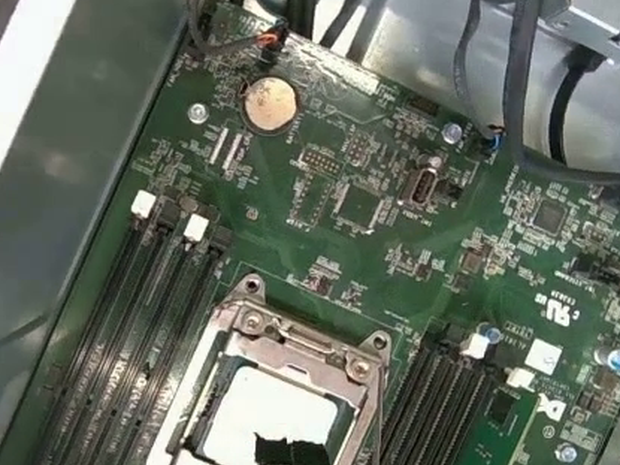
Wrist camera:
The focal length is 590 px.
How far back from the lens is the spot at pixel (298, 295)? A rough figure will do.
236 millimetres.
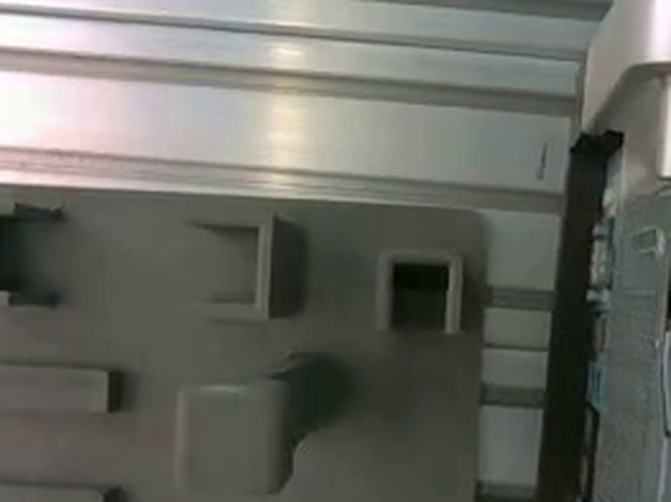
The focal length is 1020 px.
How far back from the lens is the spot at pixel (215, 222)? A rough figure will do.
383 millimetres.
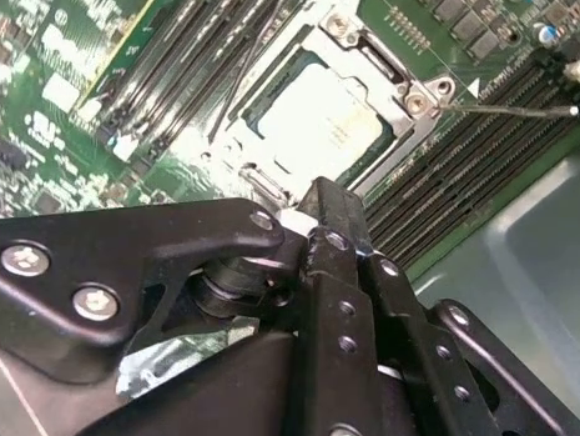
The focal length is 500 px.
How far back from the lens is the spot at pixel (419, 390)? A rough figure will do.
88 millimetres.
